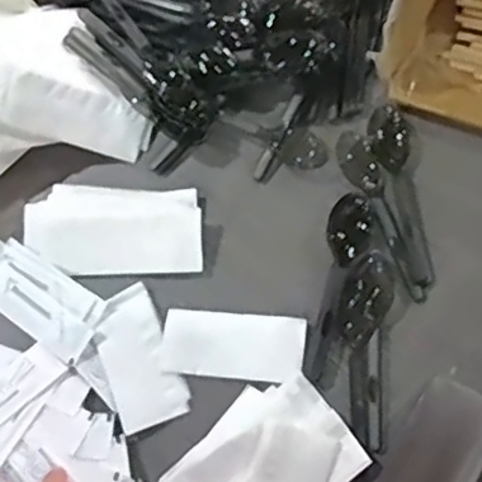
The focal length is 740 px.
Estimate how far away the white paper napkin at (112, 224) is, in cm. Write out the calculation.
Edge pixels: (23, 229), (201, 229)
Physical size ≈ 12.8 cm
Size in pixels = 201 − 23 = 178 px
Distance = focal length × physical size / size in pixels = 740 × 12.8 / 178 = 53.2 cm
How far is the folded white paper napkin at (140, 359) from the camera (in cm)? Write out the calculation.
Edge pixels: (112, 296), (161, 423)
Physical size ≈ 9.3 cm
Size in pixels = √((161 − 112)² + (423 − 296)²) = 136 px
Distance = focal length × physical size / size in pixels = 740 × 9.3 / 136 = 50.6 cm
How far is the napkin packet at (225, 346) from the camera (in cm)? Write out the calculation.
Edge pixels: (162, 338), (304, 352)
Physical size ≈ 9.9 cm
Size in pixels = √((304 − 162)² + (352 − 338)²) = 143 px
Distance = focal length × physical size / size in pixels = 740 × 9.9 / 143 = 51.2 cm
